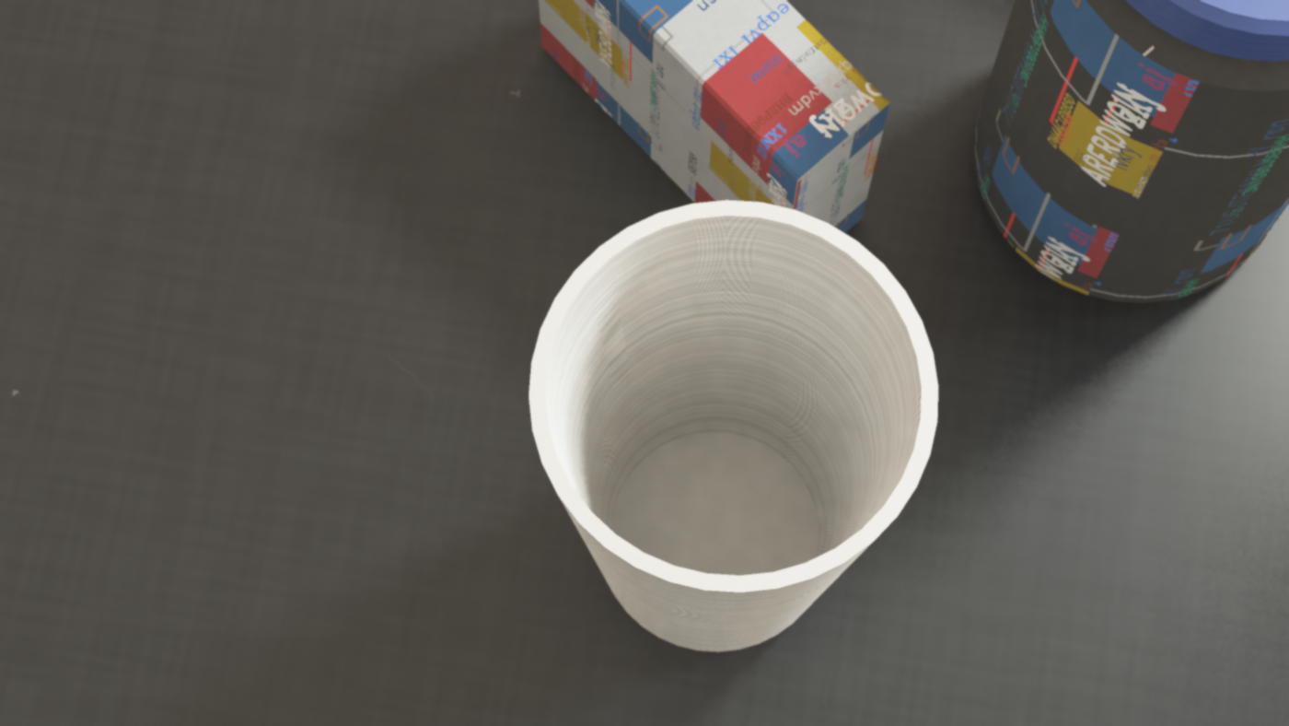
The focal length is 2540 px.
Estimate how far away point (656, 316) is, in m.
0.51
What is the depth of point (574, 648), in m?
0.57
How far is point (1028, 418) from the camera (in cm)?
58.7
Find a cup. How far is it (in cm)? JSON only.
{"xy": [731, 415], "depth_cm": 57.1}
